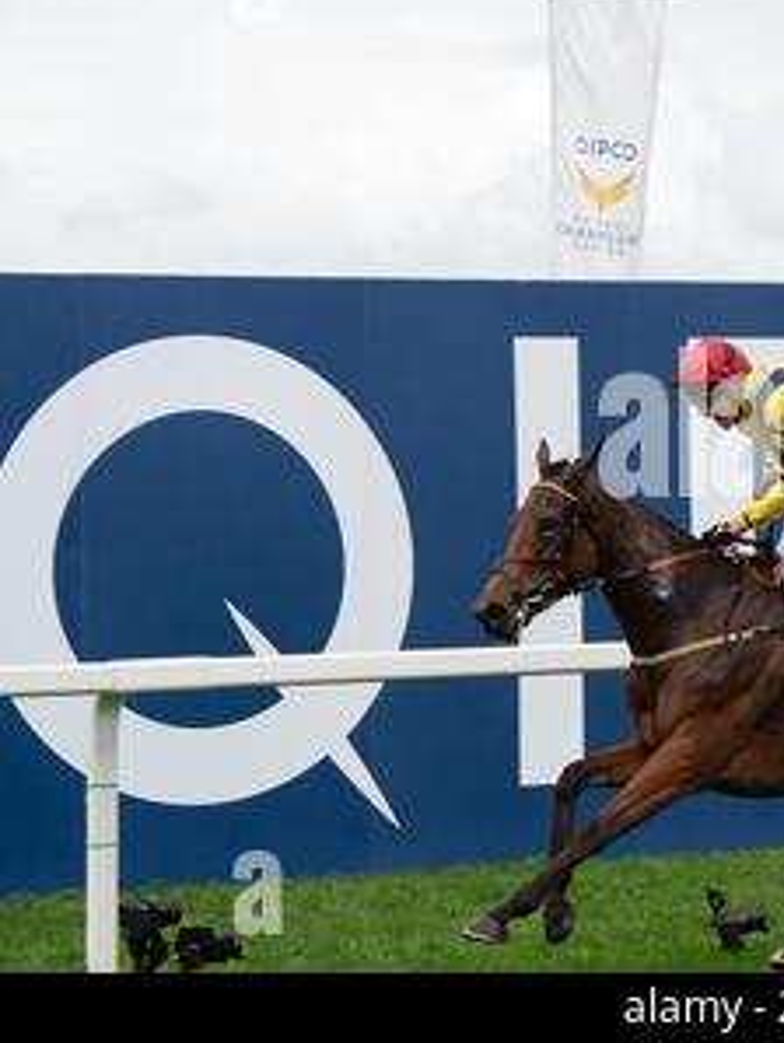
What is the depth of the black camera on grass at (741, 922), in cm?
1524.6
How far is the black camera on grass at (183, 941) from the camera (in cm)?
1345.1
